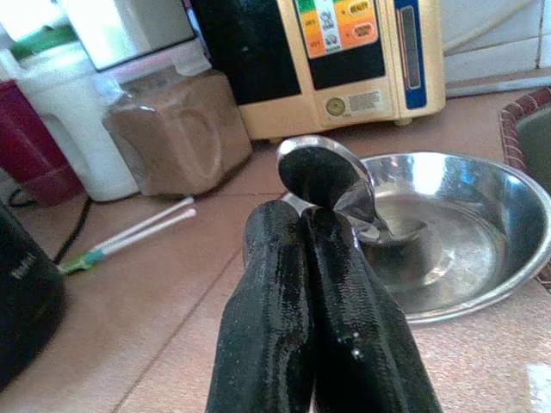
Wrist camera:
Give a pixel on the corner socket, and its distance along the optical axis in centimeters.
This image doesn't seem to have a corner socket in it.

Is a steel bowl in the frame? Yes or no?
Yes

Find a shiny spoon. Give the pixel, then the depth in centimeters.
(x=323, y=173), 9 centimetres

